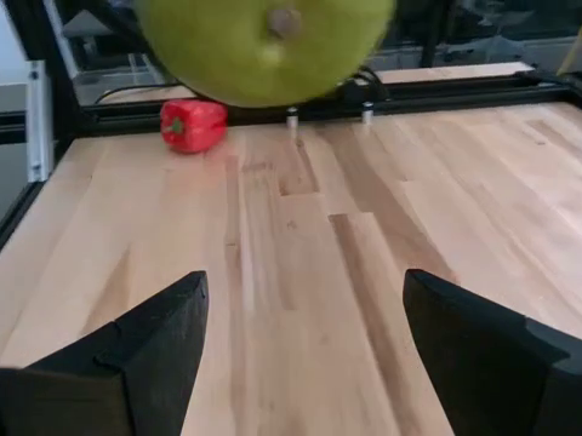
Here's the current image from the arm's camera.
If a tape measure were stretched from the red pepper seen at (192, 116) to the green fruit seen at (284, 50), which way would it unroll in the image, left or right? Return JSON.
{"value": "right"}
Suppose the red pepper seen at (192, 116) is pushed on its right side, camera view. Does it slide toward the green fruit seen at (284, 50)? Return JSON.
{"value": "no"}
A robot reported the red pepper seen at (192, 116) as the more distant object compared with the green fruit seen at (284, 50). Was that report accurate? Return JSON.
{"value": "yes"}
